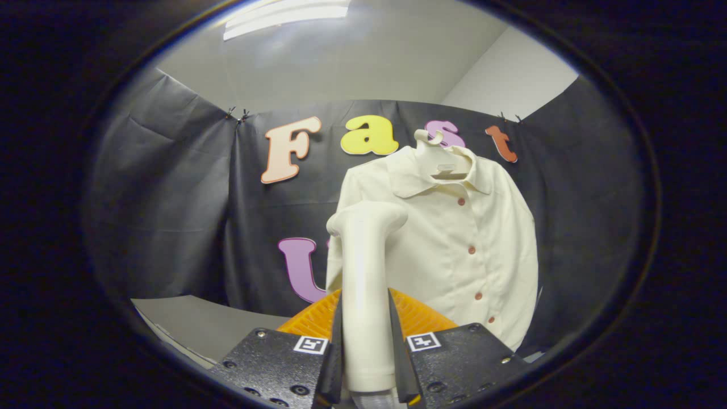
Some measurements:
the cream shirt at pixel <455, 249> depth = 0.277 meters
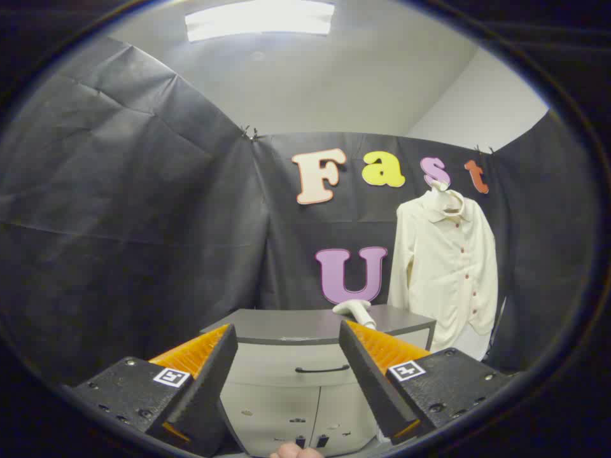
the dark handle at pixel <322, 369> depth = 0.335 meters
